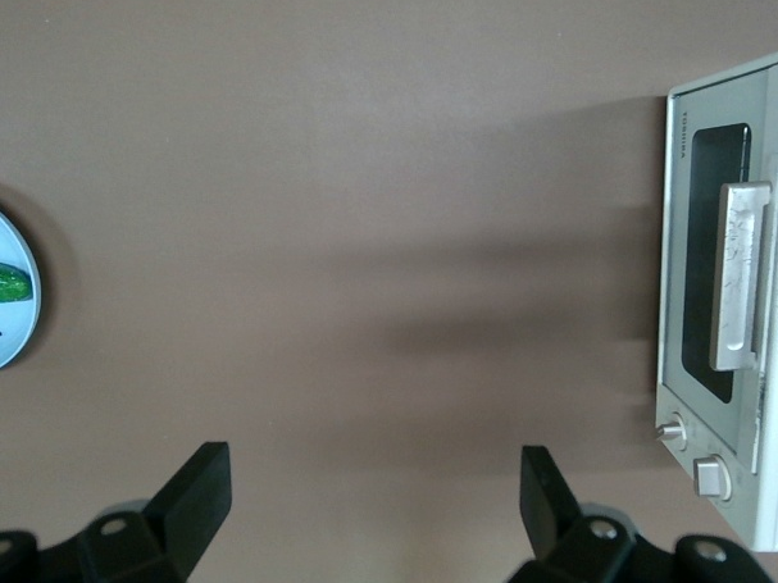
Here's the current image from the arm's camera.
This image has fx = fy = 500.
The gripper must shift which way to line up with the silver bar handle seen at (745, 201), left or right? Right
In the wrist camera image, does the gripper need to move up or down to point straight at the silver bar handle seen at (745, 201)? Up
